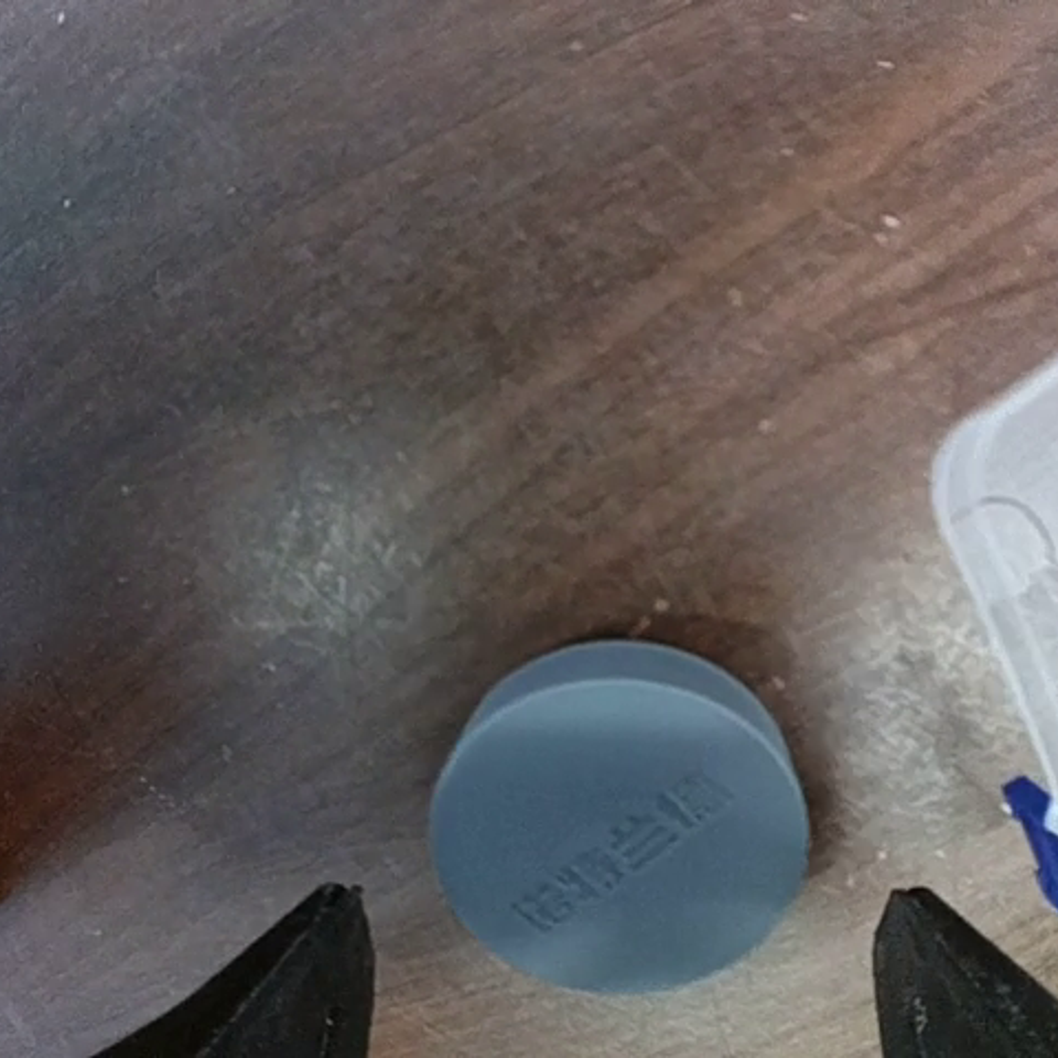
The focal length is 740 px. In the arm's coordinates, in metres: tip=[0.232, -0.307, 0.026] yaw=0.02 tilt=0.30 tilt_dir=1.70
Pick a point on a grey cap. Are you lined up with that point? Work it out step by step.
Grey cap: at (620, 814)
Spot straight below the gripper: (625, 935)
Error right in the image ≈ -0.001 m
Error up in the image ≈ 0.020 m
Image right, in the arm's axes = (cos(yaw), sin(yaw)) = (cos(0.02), sin(0.02)) = (1.000, 0.020)
Image up, in the arm's axes = (-sin(yaw), cos(yaw)) = (-0.020, 1.000)
Move = error right * image right + error up * image up = -0.001 * (1.000, 0.020) + 0.020 * (-0.020, 1.000) = (-0.001, 0.020) m
Target = tip + move = (0.232, -0.307) + (-0.001, 0.020) = (0.231, -0.287) m
Length of the move = sqrt((-0.001)^2 + 0.020^2) = 0.02002 m
Lined up (within 0.02 m)? 0.02002 >= 0.02, so no
